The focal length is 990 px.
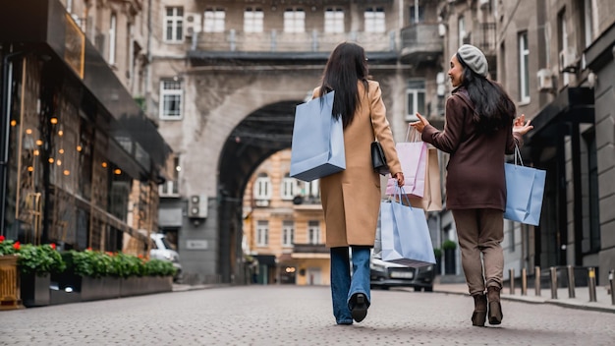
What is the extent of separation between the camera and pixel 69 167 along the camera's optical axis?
20.2m

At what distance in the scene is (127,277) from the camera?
2008 cm

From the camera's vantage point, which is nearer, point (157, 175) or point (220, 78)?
point (157, 175)

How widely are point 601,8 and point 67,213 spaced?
1171 cm

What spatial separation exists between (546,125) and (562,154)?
235cm

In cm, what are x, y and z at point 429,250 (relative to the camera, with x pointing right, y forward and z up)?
(93, 753, -58)

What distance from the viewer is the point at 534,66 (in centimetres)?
2777

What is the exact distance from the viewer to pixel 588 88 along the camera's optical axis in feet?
71.3

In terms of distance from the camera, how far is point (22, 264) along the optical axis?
13.0 metres

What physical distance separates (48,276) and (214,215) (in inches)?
1209

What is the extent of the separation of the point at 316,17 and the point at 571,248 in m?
25.0

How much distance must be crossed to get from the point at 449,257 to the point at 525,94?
1402 centimetres

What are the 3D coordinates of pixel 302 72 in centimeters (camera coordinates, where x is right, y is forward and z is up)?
(-25, 4553, 461)

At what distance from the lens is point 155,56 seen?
45094mm

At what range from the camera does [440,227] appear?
157 feet

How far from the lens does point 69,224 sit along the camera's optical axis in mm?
19891

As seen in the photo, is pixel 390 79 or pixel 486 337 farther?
pixel 390 79

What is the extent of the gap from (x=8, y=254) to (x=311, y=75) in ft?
109

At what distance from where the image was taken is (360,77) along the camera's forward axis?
25.6ft

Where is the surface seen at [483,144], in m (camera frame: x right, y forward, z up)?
(1.36, 7.66, 0.22)

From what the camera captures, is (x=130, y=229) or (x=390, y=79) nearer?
(x=130, y=229)

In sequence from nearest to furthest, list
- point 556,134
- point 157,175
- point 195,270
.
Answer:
point 556,134, point 157,175, point 195,270

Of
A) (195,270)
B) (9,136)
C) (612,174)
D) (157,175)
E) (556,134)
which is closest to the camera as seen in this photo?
(9,136)
